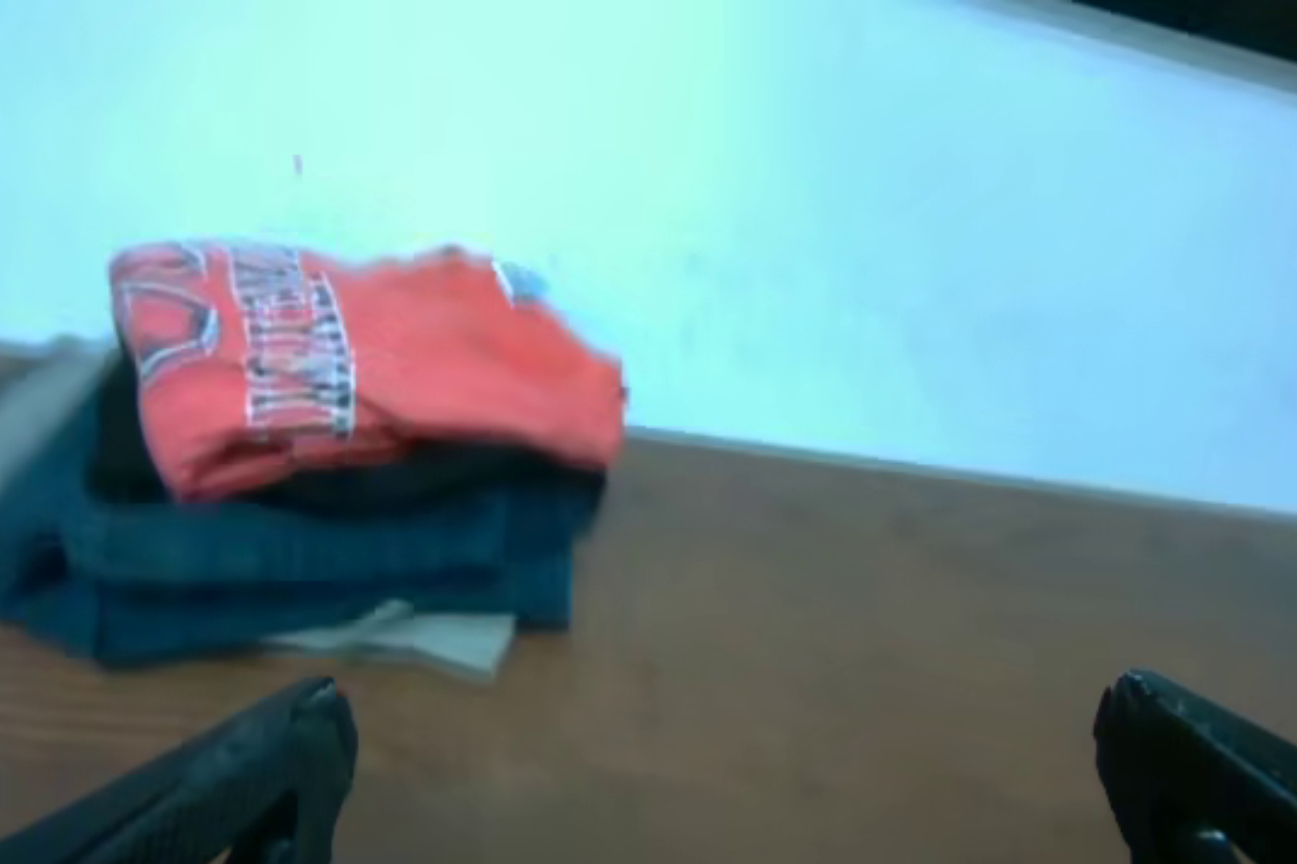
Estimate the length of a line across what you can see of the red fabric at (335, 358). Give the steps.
True size ≈ 20.6 cm
Endpoints: (138, 375), (576, 338)
Size in pixels = √((576 − 138)² + (375 − 338)²) = 440 px
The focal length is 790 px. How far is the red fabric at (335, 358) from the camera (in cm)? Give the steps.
Depth = focal length × true size ÷ size in pixels = 790 × 20.6 ÷ 440 = 37.0 cm
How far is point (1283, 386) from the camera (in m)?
0.712
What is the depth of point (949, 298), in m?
0.633
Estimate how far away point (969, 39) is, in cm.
55.0
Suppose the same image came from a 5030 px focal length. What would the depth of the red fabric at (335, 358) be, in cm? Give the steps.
Depth = focal length × true size ÷ size in pixels = 5030 × 20.6 ÷ 440 = 235.5 cm
